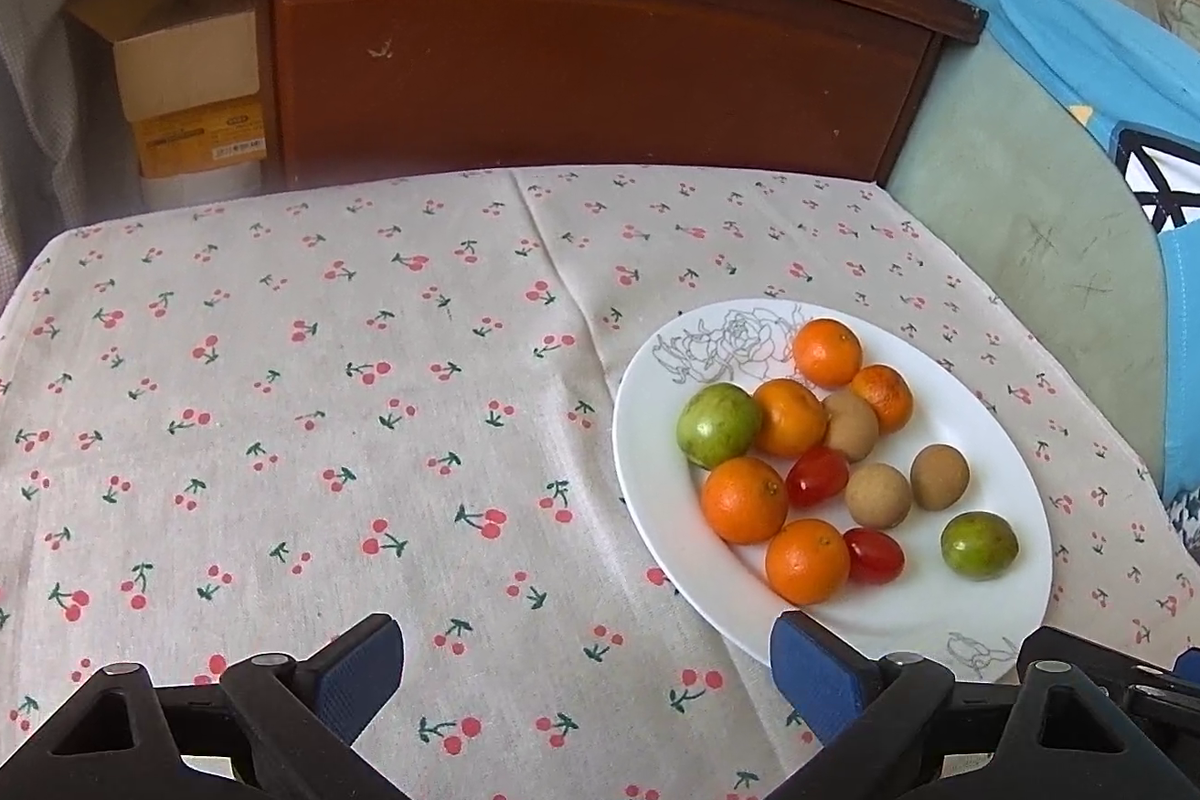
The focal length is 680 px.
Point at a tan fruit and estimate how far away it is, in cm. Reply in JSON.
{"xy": [854, 431], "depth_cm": 26.1}
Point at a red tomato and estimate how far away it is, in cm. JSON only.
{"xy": [818, 475], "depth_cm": 25.0}
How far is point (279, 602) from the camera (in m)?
0.205
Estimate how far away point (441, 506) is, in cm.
23.9
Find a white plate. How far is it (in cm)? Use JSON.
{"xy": [945, 616], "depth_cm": 23.2}
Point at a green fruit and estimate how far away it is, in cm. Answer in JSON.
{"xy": [716, 426], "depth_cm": 24.2}
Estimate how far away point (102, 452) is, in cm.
22.3
